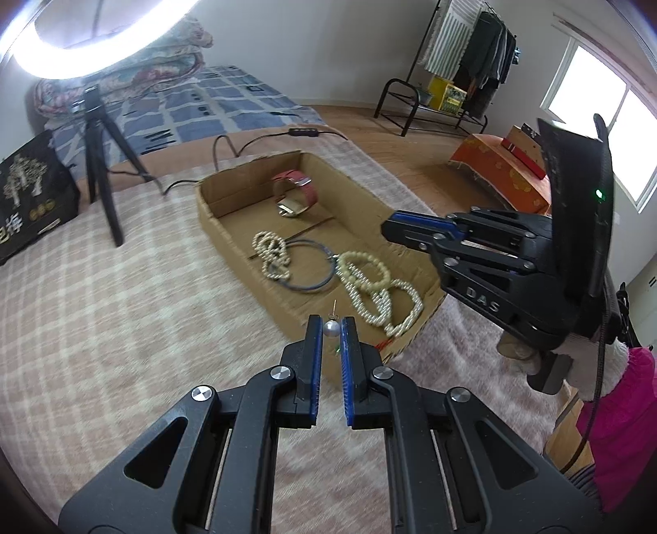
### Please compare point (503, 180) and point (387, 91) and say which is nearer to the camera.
point (503, 180)

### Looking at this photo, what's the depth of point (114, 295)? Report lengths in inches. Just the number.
7.7

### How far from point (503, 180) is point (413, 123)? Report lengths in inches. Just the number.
40.5

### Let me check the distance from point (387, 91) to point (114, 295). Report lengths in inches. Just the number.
77.9

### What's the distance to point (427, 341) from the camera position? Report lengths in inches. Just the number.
10.1

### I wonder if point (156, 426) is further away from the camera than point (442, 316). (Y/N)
N

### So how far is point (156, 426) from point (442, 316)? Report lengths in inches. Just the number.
11.9

